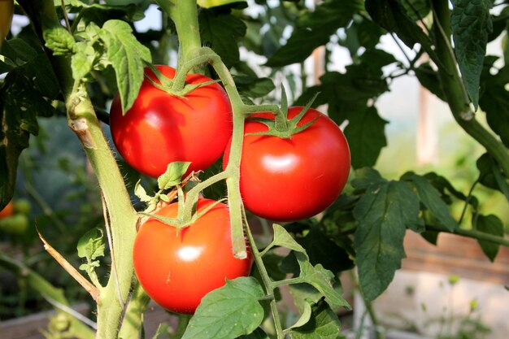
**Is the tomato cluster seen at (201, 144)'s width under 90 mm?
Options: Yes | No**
No

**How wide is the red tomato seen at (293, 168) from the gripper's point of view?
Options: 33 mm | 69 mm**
69 mm

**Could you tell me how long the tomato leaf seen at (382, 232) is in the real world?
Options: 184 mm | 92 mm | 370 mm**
92 mm

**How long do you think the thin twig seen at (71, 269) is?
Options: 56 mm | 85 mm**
56 mm

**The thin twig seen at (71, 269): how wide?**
5 mm.

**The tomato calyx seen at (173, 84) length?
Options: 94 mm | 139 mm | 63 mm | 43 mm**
43 mm

